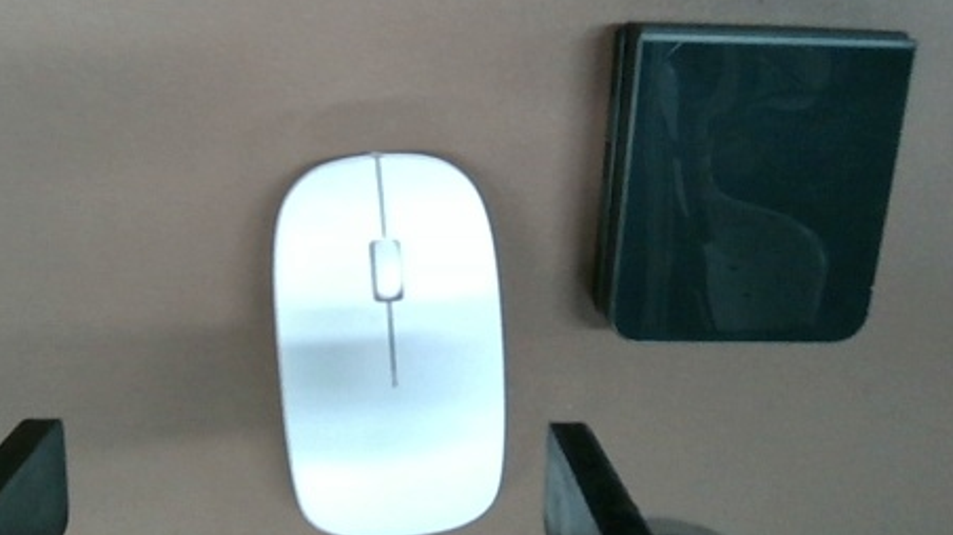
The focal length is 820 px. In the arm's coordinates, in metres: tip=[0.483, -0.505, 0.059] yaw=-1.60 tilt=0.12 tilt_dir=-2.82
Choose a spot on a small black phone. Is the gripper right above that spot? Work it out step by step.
Small black phone: pixel (751, 182)
Where the gripper would land: (308, 375)
Offset right in the picture ≈ 0.113 m
Offset up in the picture ≈ 0.045 m
Picture right, in the arm's axes = (cos(yaw), sin(yaw)) = (cos(-1.60), sin(-1.60)) = (-0.029, -1.000)
Picture up, in the arm's axes = (-sin(yaw), cos(yaw)) = (1.000, -0.029)
Move = offset right · picture right + offset up · picture up = 0.113 · (-0.029, -1.000) + 0.045 · (1.000, -0.029) = (0.042, -0.114) m
New position = tip + move = (0.483, -0.505) + (0.042, -0.114) = (0.525, -0.619) m
Distance to move = √(0.042² + (-0.114)²) = 0.121 m
Lined up (within 0.02 m)? 0.121 ≥ 0.02, so no
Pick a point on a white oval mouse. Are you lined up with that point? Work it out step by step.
White oval mouse: pixel (384, 348)
Where the gripper would land: (308, 375)
Offset right in the picture ≈ 0.019 m
Offset up in the picture ≈ 0.008 m
Picture right, in the arm's axes = (cos(yaw), sin(yaw)) = (cos(-1.60), sin(-1.60)) = (-0.029, -1.000)
Picture up, in the arm's axes = (-sin(yaw), cos(yaw)) = (1.000, -0.029)
Move = offset right · picture right + offset up · picture up = 0.019 · (-0.029, -1.000) + 0.008 · (1.000, -0.029) = (0.007, -0.019) m
New position = tip + move = (0.483, -0.505) + (0.007, -0.019) = (0.490, -0.524) m
Distance to move = √(0.007² + (-0.019)²) = 0.02025 m
Lined up (within 0.02 m)? 0.02025 ≥ 0.02, so no
